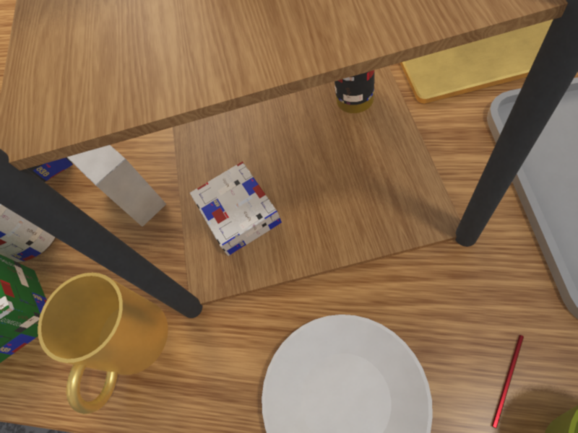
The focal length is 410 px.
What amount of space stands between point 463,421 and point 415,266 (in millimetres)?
142

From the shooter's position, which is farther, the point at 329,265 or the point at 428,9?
the point at 329,265

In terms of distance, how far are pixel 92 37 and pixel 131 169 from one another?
0.209 m

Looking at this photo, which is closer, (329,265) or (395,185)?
(329,265)

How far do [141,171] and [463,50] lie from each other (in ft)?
1.418

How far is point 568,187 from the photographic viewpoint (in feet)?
1.395

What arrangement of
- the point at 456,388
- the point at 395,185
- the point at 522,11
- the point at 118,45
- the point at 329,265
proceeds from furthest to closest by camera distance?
the point at 395,185
the point at 329,265
the point at 456,388
the point at 118,45
the point at 522,11

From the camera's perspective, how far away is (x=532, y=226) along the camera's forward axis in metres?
0.414

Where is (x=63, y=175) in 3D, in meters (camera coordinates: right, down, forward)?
(-0.298, -0.055, 0.550)

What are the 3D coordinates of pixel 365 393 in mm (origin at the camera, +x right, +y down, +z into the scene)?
(69, 158, 370)

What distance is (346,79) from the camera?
0.461m

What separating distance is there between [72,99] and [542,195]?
1.411 ft

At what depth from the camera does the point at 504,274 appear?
400mm

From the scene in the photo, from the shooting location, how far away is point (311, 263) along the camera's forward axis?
43.0cm

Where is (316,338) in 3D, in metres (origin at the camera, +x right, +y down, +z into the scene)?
(0.026, 0.114, 0.387)

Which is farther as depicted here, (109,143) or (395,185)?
(395,185)

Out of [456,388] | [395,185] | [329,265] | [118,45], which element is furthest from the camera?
[395,185]

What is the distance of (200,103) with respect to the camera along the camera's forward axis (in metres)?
0.196

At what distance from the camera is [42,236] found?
1.585 feet

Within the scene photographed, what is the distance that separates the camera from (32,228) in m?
0.467

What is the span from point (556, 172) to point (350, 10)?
0.342m

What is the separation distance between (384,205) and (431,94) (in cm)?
15.8

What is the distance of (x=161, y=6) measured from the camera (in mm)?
235
